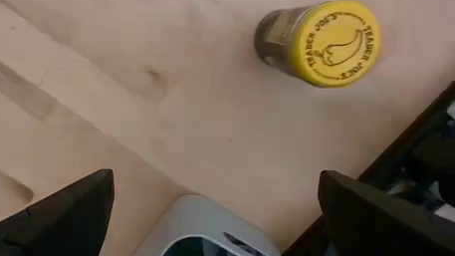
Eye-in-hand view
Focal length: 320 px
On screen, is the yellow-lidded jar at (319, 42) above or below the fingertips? The yellow-lidded jar at (319, 42) appears above the fingertips in the photo.
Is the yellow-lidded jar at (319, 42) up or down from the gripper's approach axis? Move the gripper up.
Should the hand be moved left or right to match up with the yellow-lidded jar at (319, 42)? The yellow-lidded jar at (319, 42)? right.
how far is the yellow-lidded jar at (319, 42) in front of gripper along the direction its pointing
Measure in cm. 8.8 cm more.
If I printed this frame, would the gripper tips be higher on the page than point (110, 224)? Yes.
